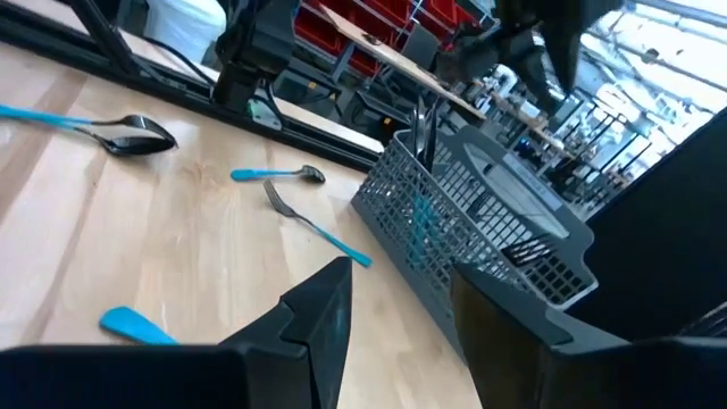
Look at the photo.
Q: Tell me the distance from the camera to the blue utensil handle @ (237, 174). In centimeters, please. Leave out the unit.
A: 47.2
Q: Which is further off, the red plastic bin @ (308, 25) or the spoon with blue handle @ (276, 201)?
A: red plastic bin
